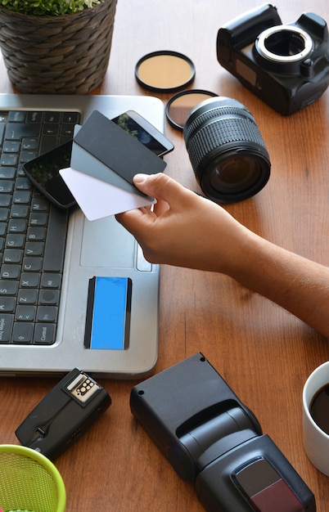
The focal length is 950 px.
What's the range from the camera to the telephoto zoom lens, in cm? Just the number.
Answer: 99.4
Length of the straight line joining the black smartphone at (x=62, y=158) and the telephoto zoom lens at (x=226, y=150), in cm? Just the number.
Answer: 18.5
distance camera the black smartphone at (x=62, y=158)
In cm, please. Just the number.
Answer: 104.9
